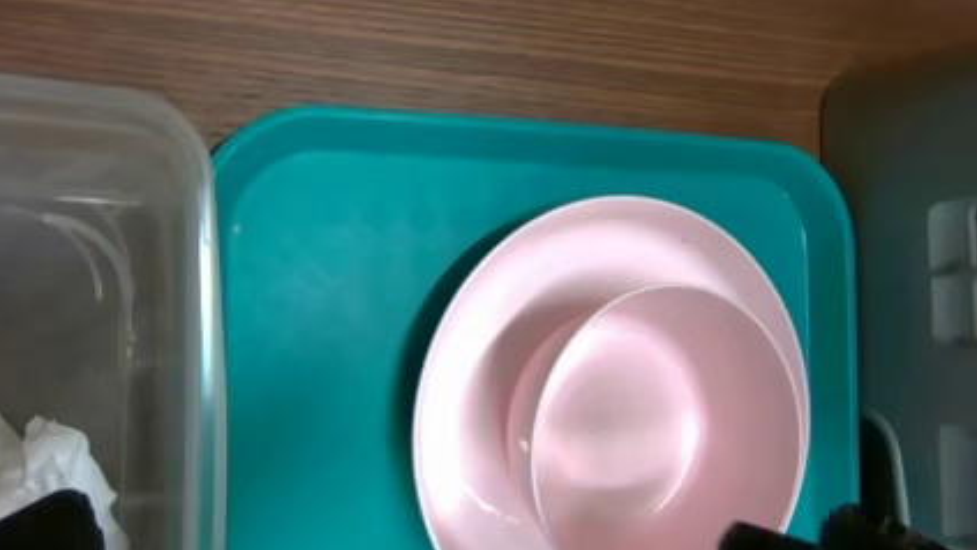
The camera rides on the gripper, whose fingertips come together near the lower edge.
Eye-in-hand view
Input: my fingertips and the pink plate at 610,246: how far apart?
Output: 0.233 meters
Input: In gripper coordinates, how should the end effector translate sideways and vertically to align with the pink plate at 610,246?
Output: right: 0.063 meters / down: 0.058 meters
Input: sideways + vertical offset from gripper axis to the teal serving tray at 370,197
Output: left: 0.035 meters / down: 0.031 meters
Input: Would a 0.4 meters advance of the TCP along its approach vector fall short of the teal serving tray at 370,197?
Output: nope
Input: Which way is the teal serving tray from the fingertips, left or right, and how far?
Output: left: 0.035 meters
